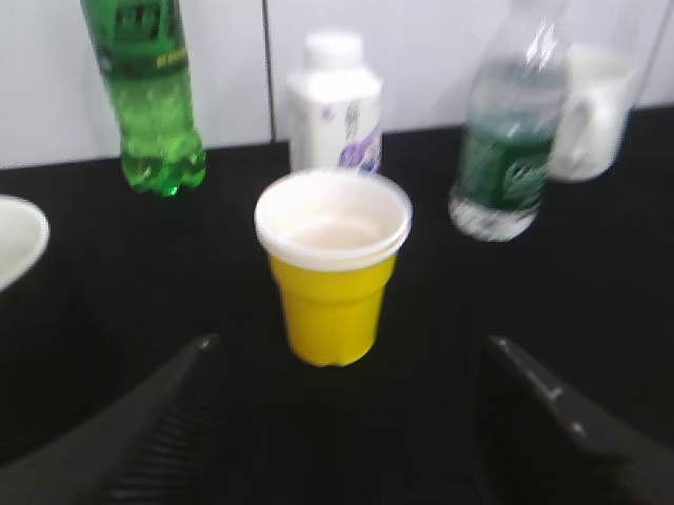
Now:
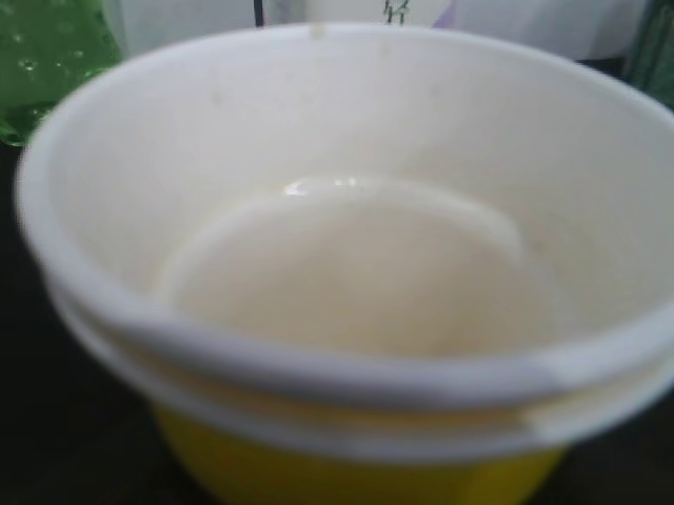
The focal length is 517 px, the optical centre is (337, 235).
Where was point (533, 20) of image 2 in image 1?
[445, 95]
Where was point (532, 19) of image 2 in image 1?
[444, 95]
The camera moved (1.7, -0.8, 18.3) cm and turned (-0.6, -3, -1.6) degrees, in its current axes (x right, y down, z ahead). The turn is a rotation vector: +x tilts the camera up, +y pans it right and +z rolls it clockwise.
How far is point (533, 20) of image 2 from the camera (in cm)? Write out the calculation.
Match in image 1: (445, 95)
Lens distortion: small
With the camera's turn undone = (445, 95) rotated by (0.6, 3, 1.6) degrees = (478, 91)
Shift in y = 91 - 20 = 71 px
Pixels from centre = 91 - 235 = -144 px
Depth = (focal length * move down - pixels from centre * move ahead) / shift = (517 * (-0.8) - (-144) * 18.3) / 71 = (-413.6 - (-2635.2)) / 71 = 2221.6 / 71 = 31.3 cm
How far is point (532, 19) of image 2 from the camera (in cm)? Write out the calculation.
Match in image 1: (444, 95)
Lens distortion: small
With the camera's turn undone = (444, 95) rotated by (0.6, 3, 1.6) degrees = (477, 91)
Shift in y = 91 - 19 = 72 px
Pixels from centre = 91 - 235 = -144 px
Depth = (focal length * move down - pixels from centre * move ahead) / shift = (517 * (-0.8) - (-144) * 18.3) / 72 = (-413.6 - (-2635.2)) / 72 = 2221.6 / 72 = 30.9 cm
